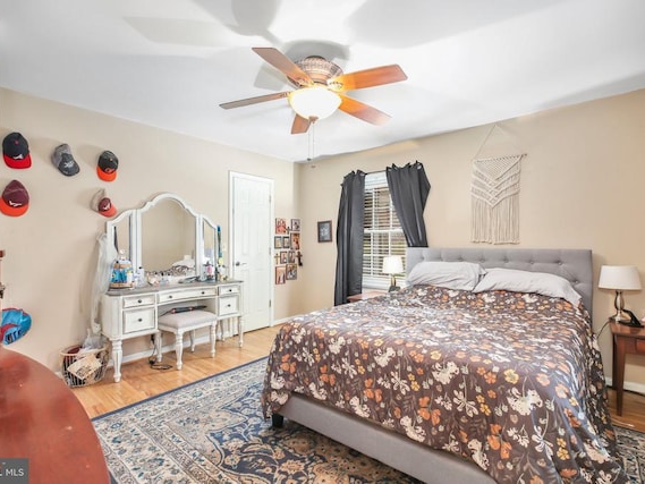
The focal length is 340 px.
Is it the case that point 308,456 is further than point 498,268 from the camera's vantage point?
No

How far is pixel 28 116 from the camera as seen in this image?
2810 millimetres

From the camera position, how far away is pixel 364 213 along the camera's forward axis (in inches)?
183

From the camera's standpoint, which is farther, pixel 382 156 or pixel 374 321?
pixel 382 156

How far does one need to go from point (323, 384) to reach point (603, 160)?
3.06m

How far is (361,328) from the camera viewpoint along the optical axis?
2.14 meters

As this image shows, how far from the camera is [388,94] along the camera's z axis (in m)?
2.86

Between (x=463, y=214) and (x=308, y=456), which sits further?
(x=463, y=214)

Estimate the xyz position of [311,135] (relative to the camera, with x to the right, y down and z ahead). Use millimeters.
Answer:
(-136, -1235, 3933)

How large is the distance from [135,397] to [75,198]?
1871 millimetres

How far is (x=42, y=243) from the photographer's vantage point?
2.89m

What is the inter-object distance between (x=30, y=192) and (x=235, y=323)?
8.48 feet

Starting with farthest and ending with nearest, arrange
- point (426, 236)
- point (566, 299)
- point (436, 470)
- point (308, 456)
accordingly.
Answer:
1. point (426, 236)
2. point (566, 299)
3. point (308, 456)
4. point (436, 470)

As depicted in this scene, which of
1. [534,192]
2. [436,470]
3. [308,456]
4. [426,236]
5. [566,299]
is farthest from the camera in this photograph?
[426,236]

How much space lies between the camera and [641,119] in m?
2.87

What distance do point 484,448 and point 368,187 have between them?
3.54 m

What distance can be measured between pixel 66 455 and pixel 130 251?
10.4 ft

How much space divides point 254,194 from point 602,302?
393cm

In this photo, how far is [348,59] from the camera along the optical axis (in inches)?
91.9

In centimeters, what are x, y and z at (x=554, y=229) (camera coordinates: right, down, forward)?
(217, -12, 324)

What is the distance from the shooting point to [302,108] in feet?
7.13

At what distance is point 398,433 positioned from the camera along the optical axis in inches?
69.3

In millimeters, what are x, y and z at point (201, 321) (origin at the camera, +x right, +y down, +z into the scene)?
(-1262, 822, 3490)
